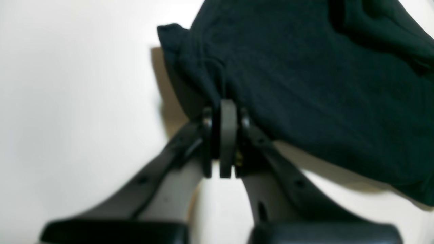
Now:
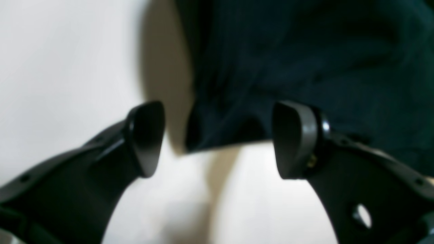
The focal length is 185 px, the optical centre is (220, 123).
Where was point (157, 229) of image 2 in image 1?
out of view
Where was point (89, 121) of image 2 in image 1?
out of view
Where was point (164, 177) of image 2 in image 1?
out of view
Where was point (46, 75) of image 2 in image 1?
out of view
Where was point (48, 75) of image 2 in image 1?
out of view
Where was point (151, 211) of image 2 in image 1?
out of view
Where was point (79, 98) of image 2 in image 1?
out of view
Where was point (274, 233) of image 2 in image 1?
out of view
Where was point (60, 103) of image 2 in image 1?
out of view
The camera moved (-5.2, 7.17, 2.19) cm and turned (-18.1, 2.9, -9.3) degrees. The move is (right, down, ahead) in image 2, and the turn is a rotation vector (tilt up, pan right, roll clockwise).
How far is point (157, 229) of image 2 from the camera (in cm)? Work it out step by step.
Same point in image 1: out of view, so can't triangulate
Depth ~ 13.9 cm
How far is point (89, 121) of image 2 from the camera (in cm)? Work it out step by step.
Same point in image 1: out of view, so can't triangulate
Depth ~ 10.9 cm
